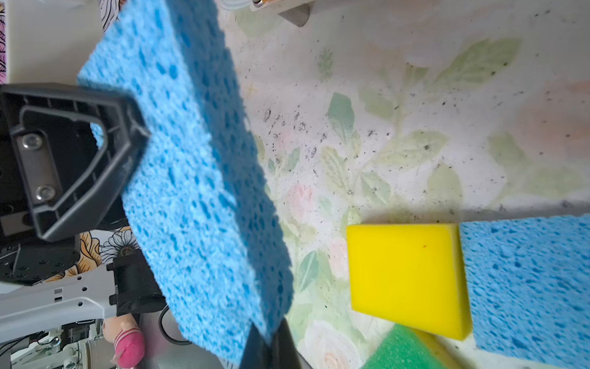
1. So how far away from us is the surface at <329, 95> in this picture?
~297 mm.
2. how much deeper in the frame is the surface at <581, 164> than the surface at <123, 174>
~85 mm.
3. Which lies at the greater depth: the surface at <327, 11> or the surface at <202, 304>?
The surface at <327, 11>.
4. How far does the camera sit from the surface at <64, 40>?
~126 mm.
